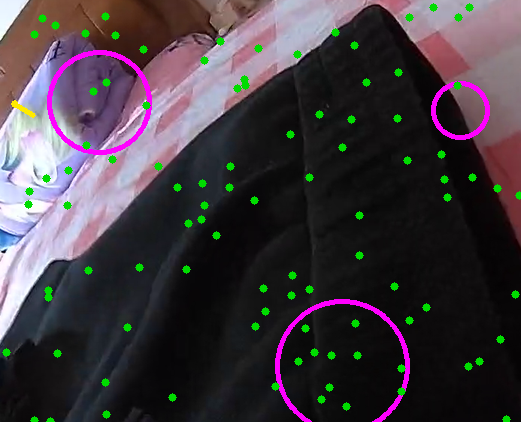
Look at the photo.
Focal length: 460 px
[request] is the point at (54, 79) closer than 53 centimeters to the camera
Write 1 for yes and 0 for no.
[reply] 0
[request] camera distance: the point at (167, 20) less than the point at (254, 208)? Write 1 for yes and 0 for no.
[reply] 0
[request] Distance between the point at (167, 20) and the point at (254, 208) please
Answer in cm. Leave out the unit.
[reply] 168.1
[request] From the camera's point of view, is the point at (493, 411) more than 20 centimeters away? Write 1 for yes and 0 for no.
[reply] 0
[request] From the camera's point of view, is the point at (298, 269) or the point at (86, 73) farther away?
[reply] point at (86, 73)
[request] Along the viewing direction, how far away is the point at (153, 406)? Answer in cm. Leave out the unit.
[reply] 18.0
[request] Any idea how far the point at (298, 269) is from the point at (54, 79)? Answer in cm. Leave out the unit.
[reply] 141.4
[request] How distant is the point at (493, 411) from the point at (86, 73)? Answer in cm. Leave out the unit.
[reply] 157.7
